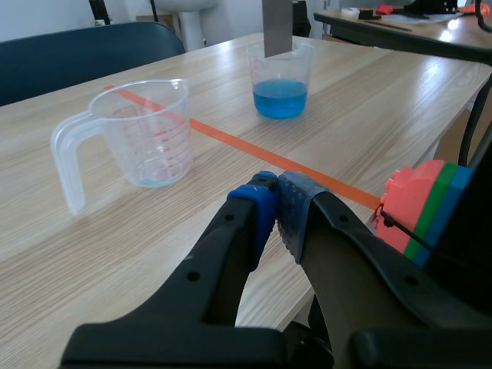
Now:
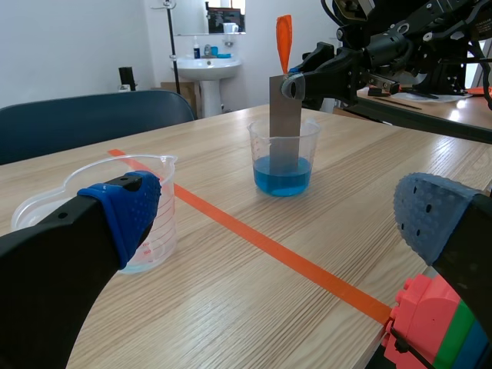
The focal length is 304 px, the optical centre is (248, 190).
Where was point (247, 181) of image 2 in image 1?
[247, 106]
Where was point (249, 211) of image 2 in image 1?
[253, 132]
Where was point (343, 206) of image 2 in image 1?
[337, 124]
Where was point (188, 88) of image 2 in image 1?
[167, 22]
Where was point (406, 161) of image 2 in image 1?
[395, 82]
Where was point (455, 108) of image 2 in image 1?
[446, 27]
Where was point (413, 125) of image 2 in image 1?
[403, 48]
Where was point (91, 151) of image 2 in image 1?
[87, 88]
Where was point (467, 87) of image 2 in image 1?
[459, 5]
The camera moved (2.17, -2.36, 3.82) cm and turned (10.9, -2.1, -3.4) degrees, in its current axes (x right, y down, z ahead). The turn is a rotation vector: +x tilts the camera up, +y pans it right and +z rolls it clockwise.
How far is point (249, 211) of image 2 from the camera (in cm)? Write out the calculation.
In image 1: (253, 132)
Lens distortion: small
With the camera's turn undone = (253, 132) rotated by (-10.9, 2.1, 3.4) degrees = (266, 191)
Disparity in y = 191 - 211 = -20 px
Pixels from centre = 191 - 190 = 1 px
Depth = (focal length · move down - pixels from centre · move ahead) / disparity = (304 · (-2.36) - 1 · 3.82) / (-20) = (-717.44 - 3.82) / (-20) = -721.26 / (-20) = 36.1 cm
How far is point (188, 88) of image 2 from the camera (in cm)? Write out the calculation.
In image 1: (167, 22)
Lens distortion: small
With the camera's turn undone = (167, 22) rotated by (-10.9, 2.1, 3.4) degrees = (192, 88)
Disparity in x = 192 - 188 = 4 px, too small to triangulate
Estimated depth ≈ 226.4 cm
